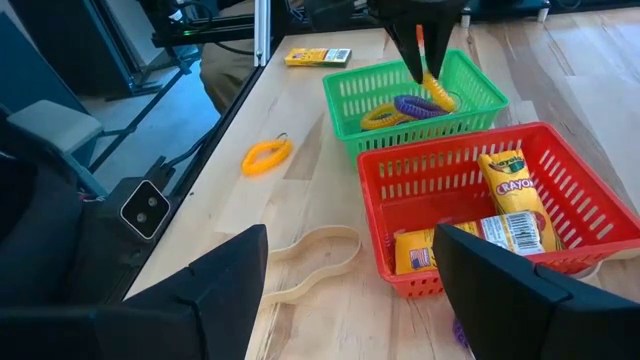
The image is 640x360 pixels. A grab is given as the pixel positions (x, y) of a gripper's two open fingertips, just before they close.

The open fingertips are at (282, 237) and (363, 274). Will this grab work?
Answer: No

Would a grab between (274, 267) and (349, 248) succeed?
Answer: No

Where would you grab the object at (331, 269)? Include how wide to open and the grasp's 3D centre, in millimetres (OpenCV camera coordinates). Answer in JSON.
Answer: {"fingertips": [[298, 229], [328, 290]], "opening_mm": 64, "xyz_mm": [-12, 64, 266]}

